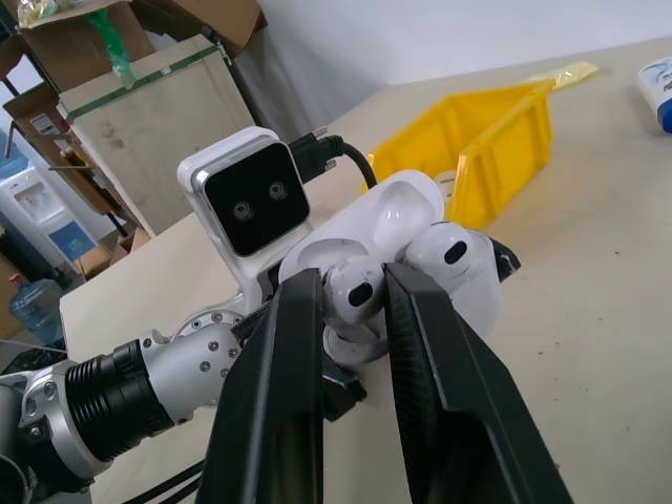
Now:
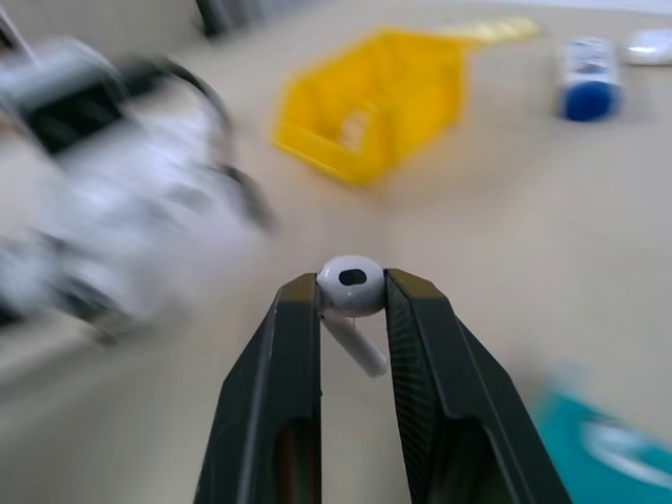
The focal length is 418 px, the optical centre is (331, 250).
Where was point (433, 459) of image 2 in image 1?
on the gripper
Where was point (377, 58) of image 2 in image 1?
[447, 121]
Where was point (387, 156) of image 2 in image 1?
[486, 205]
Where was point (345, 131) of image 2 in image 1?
hidden
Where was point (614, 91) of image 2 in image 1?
out of view
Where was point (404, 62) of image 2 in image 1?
[475, 119]
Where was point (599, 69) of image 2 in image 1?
out of view
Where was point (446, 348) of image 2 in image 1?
on the gripper
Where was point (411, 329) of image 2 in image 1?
on the gripper
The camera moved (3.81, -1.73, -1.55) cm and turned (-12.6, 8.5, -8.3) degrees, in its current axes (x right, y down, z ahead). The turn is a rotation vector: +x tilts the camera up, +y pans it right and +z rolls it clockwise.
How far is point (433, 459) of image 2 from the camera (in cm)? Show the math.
Same point in image 1: it moves with the camera, so can't triangulate
Estimated depth ≈ 6.2 cm
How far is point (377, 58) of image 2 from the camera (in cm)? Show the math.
Same point in image 1: (447, 121)
Lens distortion: small
With the camera's turn undone = (447, 121) rotated by (12.6, -8.5, 8.3) degrees = (415, 34)
Disparity in x = 415 - 377 = 38 px
Pixels from centre = 415 - 331 = 84 px
Depth = (focal length * move right - pixels from centre * move ahead) / disparity = (418 * 3.81 - 84 * (-1.55)) / 38 = (1592.58 - (-130.2)) / 38 = 1722.78 / 38 = 45.3 cm
